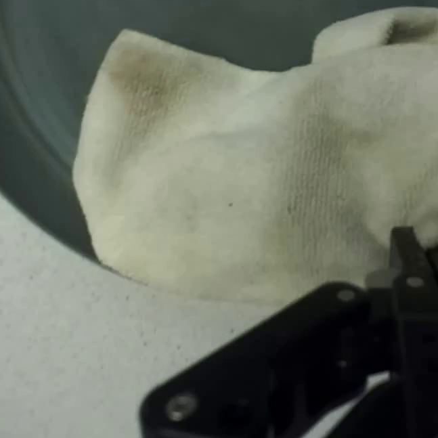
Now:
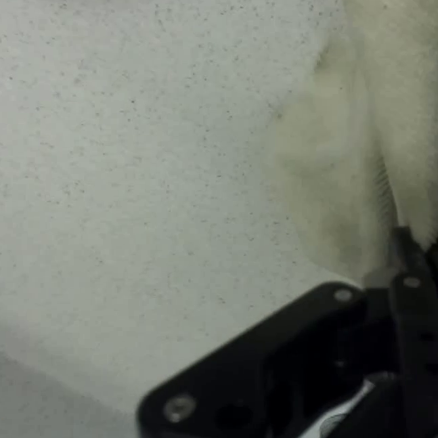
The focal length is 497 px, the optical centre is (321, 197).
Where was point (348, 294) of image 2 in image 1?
on the gripper
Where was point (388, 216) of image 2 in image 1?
moved
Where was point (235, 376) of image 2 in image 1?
on the gripper
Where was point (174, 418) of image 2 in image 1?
on the gripper
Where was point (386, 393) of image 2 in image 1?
on the gripper
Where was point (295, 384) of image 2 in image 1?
on the gripper
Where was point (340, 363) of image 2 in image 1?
on the gripper
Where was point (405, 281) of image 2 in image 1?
on the gripper
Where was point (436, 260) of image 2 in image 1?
on the gripper
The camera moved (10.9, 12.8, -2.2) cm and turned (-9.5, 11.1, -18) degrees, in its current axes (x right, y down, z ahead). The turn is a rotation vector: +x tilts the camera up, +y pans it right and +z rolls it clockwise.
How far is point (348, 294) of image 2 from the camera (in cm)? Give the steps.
Match in image 1: it moves with the camera, so can't triangulate
Depth by eye ≈ 12.0 cm
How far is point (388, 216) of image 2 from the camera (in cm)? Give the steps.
Match in image 1: it moved, so can't triangulate
Depth by eye ≈ 17.9 cm
